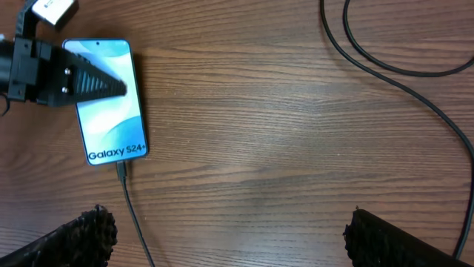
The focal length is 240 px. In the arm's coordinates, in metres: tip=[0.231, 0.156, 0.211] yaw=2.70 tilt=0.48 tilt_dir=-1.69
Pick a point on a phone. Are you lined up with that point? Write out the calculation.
Phone: pixel (109, 116)
Going straight down, the gripper lands at: (262, 163)
Error right in the image ≈ -0.201 m
Error up in the image ≈ 0.061 m
Image right, in the arm's axes = (cos(yaw), sin(yaw)) = (cos(2.70), sin(2.70)) = (-0.904, 0.427)
Image up, in the arm's axes = (-sin(yaw), cos(yaw)) = (-0.427, -0.904)
Move = error right * image right + error up * image up = -0.201 * (-0.904, 0.427) + 0.061 * (-0.427, -0.904) = (0.156, -0.141) m
Goal = tip + move = (0.231, 0.156) + (0.156, -0.141) = (0.387, 0.015) m
Distance to move = sqrt(0.156^2 + (-0.141)^2) = 0.210 m
Lined up (within 0.02 m)? 0.210 >= 0.02, so no
